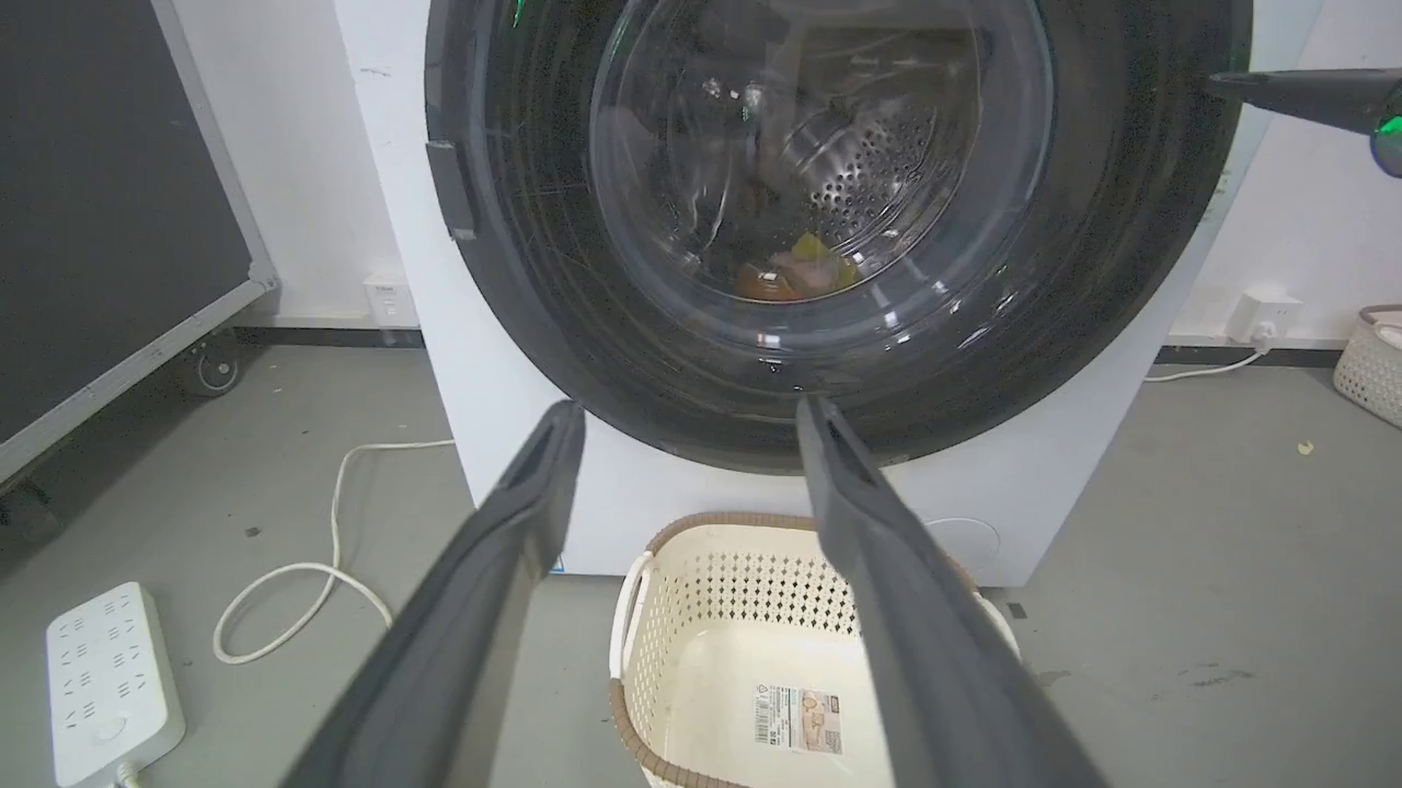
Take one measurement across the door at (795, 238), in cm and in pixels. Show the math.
True size: about 47.9 cm
Opposite edges: (451, 238), (1190, 238)
Size in pixels = 1190 - 451 = 739 px
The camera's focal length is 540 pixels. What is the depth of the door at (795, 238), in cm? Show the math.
Distance = focal length * true size / size in pixels = 540 * 47.9 / 739 = 35.0 cm
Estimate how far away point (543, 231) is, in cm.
36.8
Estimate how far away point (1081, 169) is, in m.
0.332
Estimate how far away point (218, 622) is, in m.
0.594
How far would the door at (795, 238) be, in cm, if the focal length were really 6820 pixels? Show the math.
Distance = focal length * true size / size in pixels = 6820 * 47.9 / 739 = 442.1 cm
